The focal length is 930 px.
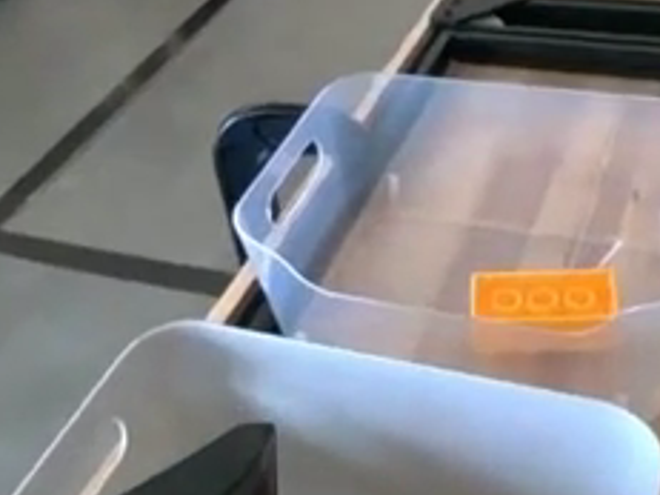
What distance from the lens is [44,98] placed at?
2.50 metres

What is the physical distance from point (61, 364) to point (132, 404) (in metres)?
1.44

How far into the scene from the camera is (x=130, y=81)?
249.7cm

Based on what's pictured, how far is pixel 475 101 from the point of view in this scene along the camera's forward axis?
18.06 inches

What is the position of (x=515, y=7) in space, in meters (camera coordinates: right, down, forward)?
(0.127, -0.162, 0.633)

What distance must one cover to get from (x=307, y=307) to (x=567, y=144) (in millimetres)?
168

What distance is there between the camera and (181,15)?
2758 millimetres

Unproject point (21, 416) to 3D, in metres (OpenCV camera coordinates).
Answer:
(-0.528, 0.293, 1.624)

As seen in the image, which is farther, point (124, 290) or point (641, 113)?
point (124, 290)

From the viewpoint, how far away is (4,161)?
2.29 m

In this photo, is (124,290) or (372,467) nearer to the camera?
(372,467)

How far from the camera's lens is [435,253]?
0.47m

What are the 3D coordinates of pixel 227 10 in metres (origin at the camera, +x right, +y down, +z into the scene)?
(-0.288, -0.674, 2.736)

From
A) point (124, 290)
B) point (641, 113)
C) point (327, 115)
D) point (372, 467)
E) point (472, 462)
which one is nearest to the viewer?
point (472, 462)

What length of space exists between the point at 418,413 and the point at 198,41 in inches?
94.87

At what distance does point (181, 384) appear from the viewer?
353 mm

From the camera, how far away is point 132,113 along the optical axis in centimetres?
236.8

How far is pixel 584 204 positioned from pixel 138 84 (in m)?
2.13

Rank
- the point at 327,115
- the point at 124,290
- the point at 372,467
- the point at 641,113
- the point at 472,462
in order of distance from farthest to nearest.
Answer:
the point at 124,290
the point at 327,115
the point at 641,113
the point at 372,467
the point at 472,462

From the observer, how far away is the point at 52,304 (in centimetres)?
184.7

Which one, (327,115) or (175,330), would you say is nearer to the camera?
(175,330)

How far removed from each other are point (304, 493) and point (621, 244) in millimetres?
202

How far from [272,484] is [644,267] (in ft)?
1.22
